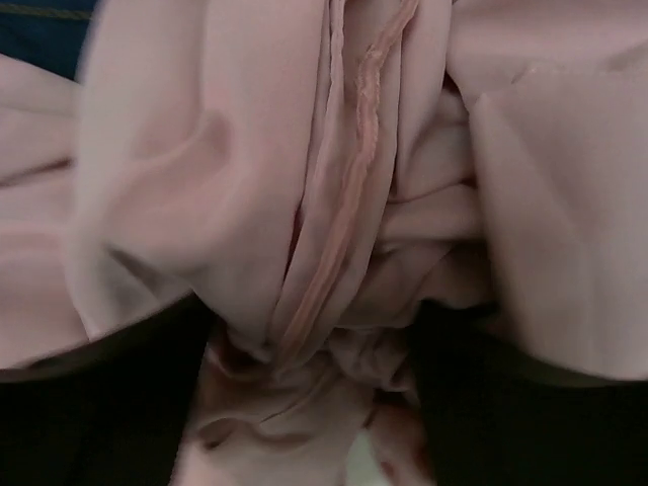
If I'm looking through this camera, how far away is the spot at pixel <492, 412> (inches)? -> Approximately 2.8 inches.
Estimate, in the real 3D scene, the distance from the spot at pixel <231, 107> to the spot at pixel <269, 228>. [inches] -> Close to 1.3 inches.
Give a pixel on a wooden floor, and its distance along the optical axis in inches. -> No wooden floor in view, so I can't say.
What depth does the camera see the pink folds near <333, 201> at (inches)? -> The camera is 4.0 inches from the pink folds near <333, 201>.
